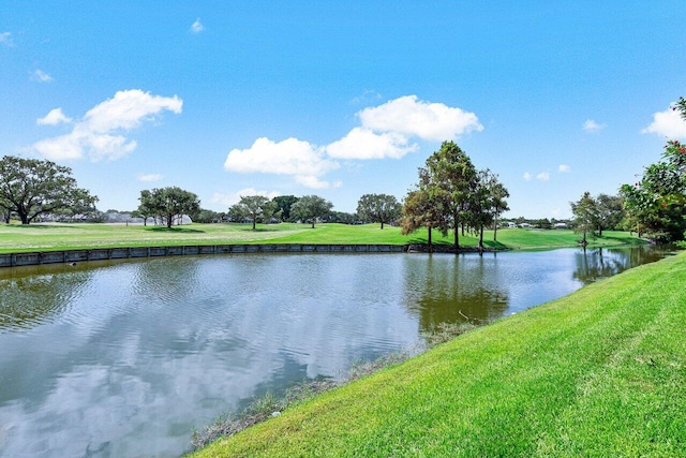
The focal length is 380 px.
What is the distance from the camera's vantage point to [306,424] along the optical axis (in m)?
6.36

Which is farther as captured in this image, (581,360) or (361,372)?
(361,372)

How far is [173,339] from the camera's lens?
532 inches

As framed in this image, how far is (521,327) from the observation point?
11.3 metres

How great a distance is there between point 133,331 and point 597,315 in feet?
51.7

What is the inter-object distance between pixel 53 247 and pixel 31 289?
66.1ft

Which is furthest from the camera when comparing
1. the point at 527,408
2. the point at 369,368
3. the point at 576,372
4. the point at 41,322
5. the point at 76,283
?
the point at 76,283

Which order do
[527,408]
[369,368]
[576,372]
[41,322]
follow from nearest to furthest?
[527,408]
[576,372]
[369,368]
[41,322]

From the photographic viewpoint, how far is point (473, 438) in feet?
16.2

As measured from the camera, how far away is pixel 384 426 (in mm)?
5664

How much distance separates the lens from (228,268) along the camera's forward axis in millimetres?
34469

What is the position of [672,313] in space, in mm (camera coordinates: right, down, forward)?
(7790, 2001, 8875)

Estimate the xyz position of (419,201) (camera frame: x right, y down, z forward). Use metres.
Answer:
(11.58, -4.21, 56.72)

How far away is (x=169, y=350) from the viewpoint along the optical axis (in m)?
12.4

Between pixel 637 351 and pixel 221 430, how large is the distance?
8120mm

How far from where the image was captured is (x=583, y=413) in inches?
202

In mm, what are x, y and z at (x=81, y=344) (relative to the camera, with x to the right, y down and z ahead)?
(-8954, 3971, 12883)

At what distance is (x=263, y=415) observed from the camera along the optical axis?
7.98 metres

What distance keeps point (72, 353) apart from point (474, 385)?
12327 millimetres

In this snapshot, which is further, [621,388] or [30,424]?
[30,424]

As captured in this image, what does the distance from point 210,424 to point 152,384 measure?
288 cm

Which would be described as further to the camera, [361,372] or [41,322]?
[41,322]

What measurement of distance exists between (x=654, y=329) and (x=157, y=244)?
178 feet
